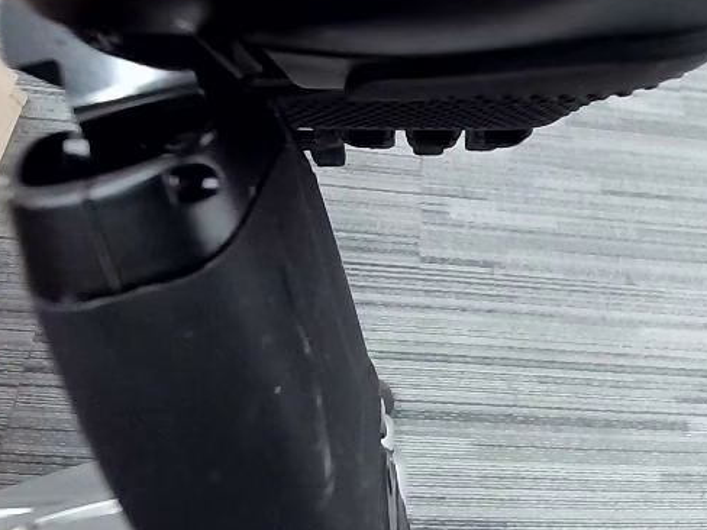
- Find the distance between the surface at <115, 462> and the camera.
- 2 inches
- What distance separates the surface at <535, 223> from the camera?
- 25 inches
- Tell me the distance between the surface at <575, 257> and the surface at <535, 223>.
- 3 inches
